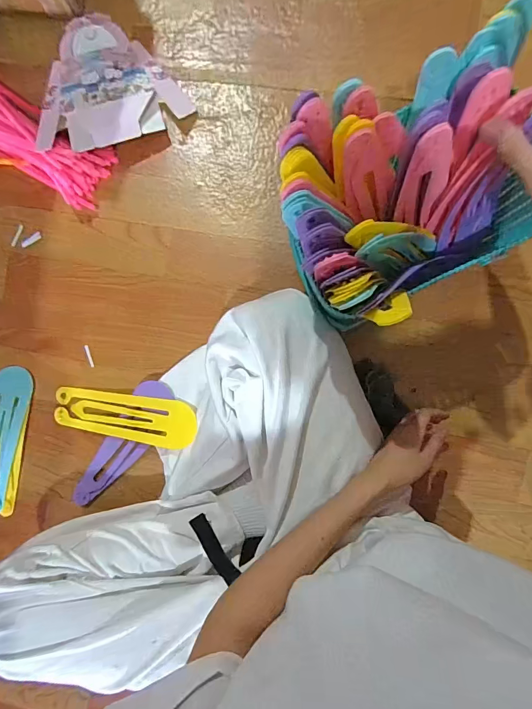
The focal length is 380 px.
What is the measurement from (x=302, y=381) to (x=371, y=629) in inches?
10.98

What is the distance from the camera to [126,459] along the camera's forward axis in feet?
2.030

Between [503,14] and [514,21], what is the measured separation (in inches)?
0.46

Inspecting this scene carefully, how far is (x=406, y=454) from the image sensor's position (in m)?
0.469

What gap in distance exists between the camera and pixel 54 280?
660 mm

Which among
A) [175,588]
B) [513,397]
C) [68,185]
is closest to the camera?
[175,588]

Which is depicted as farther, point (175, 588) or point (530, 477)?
point (530, 477)

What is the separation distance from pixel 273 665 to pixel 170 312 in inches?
20.46

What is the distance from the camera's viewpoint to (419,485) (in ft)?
1.872

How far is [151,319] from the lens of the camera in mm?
638

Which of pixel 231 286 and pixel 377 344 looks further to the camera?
pixel 231 286

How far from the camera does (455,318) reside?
1.952ft

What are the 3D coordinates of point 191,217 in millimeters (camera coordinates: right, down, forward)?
(-124, -215, 649)

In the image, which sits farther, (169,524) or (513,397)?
(513,397)

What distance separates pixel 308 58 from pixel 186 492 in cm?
68.9

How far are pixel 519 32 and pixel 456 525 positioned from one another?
582 millimetres

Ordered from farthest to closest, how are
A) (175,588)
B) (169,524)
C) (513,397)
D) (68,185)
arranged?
(68,185) → (513,397) → (169,524) → (175,588)

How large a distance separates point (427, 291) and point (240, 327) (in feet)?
0.971

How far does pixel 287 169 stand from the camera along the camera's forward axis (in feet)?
1.287

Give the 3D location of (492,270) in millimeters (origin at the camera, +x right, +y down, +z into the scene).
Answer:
(332, -116, 590)

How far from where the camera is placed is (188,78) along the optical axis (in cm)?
66.6

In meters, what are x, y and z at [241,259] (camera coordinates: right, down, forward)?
(-0.042, -0.148, 0.640)

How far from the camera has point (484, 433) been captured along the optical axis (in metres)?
0.578
